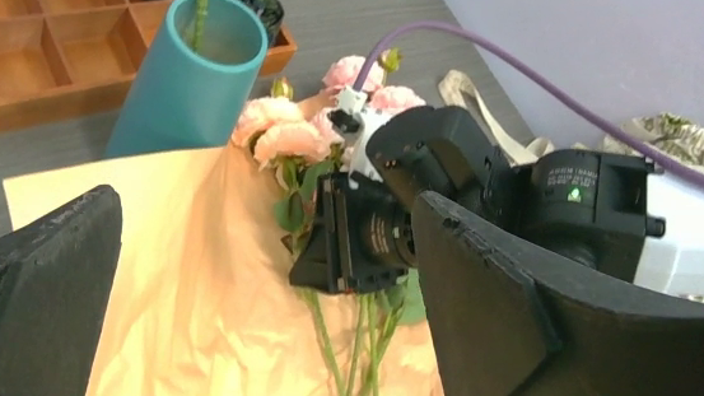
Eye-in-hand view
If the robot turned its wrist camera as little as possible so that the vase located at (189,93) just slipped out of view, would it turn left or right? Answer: Right.
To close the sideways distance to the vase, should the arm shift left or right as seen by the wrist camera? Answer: Left.
